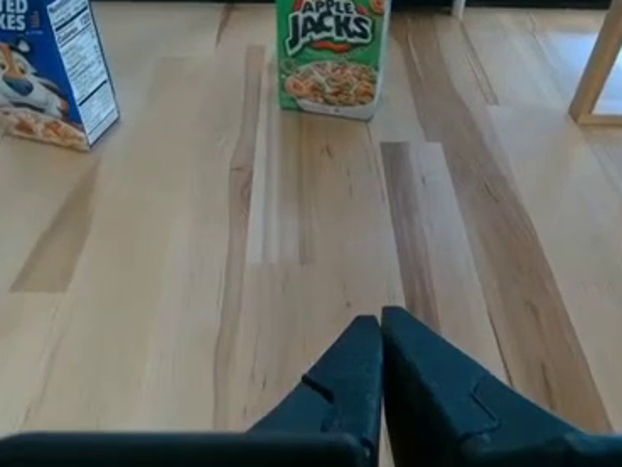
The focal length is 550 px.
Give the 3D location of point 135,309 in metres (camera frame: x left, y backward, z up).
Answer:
(0.093, -0.292, -0.040)

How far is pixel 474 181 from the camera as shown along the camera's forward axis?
14.41 inches

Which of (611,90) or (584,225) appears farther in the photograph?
(611,90)

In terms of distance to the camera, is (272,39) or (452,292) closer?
(452,292)

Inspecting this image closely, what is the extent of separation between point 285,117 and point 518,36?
25.5cm

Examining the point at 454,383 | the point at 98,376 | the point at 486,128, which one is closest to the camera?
the point at 454,383

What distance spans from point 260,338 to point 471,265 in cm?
12.9

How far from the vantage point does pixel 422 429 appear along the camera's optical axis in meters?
0.072

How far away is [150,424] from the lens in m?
0.249

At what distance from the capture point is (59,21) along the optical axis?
0.320 meters

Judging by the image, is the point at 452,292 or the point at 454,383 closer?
the point at 454,383

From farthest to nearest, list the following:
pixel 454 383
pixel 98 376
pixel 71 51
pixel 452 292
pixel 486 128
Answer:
pixel 486 128 > pixel 71 51 > pixel 452 292 > pixel 98 376 > pixel 454 383

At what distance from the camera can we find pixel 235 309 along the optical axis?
29.3 centimetres

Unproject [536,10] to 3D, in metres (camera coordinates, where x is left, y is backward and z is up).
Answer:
(-0.230, -0.545, 0.226)

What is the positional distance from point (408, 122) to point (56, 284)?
264 mm

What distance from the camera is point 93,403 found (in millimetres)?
256

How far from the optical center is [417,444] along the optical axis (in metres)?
0.076

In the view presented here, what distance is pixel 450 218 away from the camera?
0.342 metres

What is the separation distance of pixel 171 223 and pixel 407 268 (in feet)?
0.474

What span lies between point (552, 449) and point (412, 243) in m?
0.291

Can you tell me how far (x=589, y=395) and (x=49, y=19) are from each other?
0.350 m

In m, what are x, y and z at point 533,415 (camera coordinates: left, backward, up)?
(-0.026, -0.063, -0.021)

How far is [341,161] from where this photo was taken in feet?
1.240
